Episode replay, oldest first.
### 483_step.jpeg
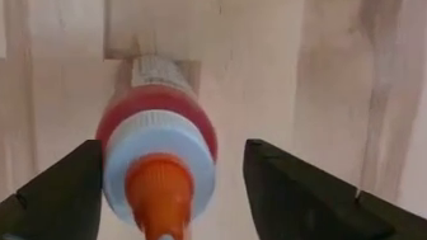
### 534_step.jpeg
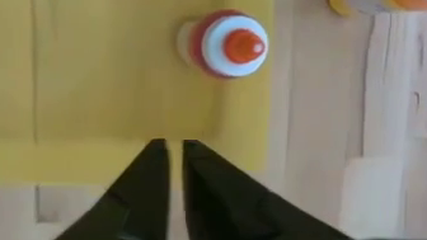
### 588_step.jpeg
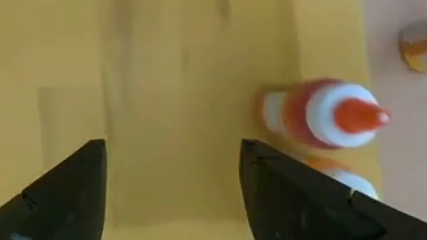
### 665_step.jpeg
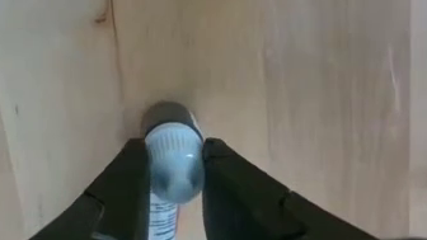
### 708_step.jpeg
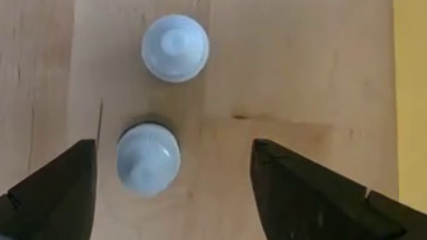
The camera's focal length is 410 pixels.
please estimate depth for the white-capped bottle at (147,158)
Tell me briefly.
Maybe 98mm.
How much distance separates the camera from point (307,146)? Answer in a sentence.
The depth is 147mm.
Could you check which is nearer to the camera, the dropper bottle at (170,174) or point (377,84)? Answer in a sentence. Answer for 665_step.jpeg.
The dropper bottle at (170,174) is closer to the camera.
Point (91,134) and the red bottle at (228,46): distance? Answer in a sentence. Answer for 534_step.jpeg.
The distance is about 136mm.
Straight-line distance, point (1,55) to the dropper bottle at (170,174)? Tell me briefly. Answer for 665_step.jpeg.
Just about 77mm.
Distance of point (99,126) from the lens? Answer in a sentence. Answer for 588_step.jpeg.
That's 269mm.
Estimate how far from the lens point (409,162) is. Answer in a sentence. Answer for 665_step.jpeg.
The camera is 146mm from point (409,162).
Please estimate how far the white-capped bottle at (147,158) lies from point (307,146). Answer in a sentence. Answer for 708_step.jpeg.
It's about 67mm.
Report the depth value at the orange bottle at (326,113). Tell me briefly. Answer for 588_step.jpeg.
Estimated at 187mm.
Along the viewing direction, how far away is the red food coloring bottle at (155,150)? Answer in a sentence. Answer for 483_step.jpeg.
It's about 97mm away.
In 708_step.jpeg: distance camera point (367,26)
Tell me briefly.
Estimated at 144mm.
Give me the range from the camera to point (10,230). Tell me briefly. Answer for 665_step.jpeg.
Maybe 148mm.
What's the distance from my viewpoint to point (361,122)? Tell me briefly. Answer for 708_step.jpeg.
147mm from the camera.
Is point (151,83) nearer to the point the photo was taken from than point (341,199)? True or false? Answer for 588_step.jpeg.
false
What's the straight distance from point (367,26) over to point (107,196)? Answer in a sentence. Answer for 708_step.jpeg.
It comes to 104mm.
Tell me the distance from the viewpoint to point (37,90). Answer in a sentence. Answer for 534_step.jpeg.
That's 263mm.
